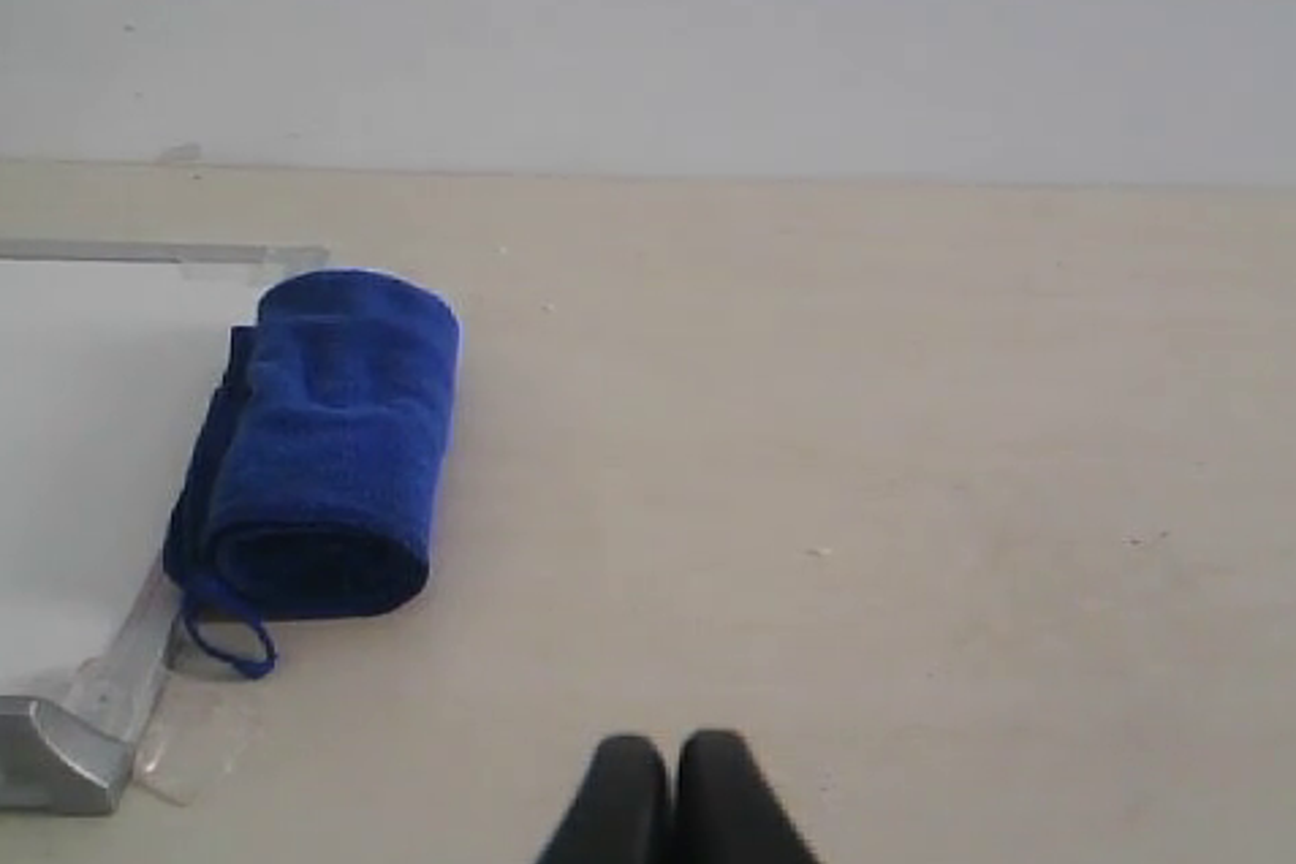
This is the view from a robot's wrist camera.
gripper aperture needed for the blue cloth at 321,446? In millimeters, please. Tell me briefly.
About 81 mm.
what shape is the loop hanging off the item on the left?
It's a thin, rounded loop, roughly oval.
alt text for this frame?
Rolled blue cloth on pale tabletop
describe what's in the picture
A rolled-up blue cloth rests partly on the edge of a white board with a silver frame, on a light wood-like surface, with two dark gripper tips at the bottom.
